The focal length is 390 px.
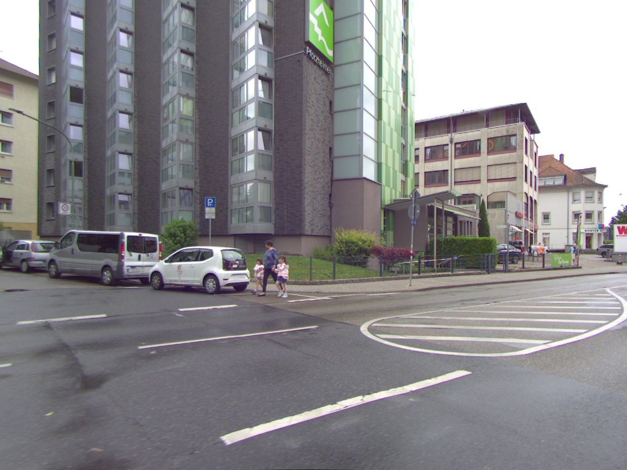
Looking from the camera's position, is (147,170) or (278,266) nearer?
(278,266)

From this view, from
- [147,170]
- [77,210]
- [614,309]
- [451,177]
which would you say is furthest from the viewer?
[451,177]

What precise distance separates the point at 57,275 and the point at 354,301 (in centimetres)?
1289

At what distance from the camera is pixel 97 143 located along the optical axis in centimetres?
2767

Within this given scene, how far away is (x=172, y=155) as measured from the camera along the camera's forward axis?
2769cm

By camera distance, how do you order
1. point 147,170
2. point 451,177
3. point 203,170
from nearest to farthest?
point 203,170 → point 147,170 → point 451,177

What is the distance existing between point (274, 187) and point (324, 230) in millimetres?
3848

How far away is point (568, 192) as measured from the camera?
221ft

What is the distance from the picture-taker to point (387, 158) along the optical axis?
25806 millimetres

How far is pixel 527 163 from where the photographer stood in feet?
158

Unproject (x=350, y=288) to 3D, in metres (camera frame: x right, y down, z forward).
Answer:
(1.27, 1.76, 13.18)

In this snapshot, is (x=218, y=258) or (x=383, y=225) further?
(x=383, y=225)

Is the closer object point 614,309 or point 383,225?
point 614,309

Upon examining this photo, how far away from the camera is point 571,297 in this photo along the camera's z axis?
34.6ft

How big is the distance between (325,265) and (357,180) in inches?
277

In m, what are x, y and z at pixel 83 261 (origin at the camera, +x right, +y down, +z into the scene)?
(-8.77, 0.99, 14.60)

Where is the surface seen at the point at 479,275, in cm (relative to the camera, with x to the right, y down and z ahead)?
(740, 175, 1731)

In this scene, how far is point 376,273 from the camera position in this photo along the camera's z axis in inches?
648

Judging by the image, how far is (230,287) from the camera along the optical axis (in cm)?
1319

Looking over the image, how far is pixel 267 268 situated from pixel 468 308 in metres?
5.88

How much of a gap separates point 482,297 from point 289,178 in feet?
38.9

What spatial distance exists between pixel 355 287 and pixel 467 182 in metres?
37.3

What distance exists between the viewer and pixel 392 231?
2636cm
